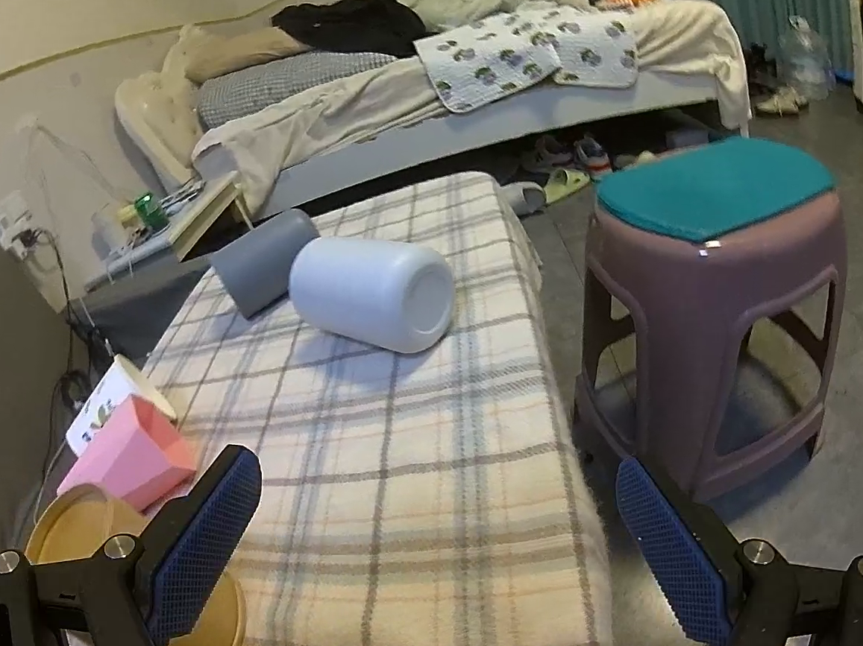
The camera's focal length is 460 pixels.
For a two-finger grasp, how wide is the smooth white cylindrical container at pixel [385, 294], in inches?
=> 2.6 in
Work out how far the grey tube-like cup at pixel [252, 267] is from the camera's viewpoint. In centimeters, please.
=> I'd say 39.0 cm.
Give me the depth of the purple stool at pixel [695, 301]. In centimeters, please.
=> About 39.6 cm from the camera.
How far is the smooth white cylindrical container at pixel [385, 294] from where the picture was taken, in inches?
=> Maybe 10.5 in.
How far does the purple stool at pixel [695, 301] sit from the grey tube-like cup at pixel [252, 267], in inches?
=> Approximately 16.4 in.
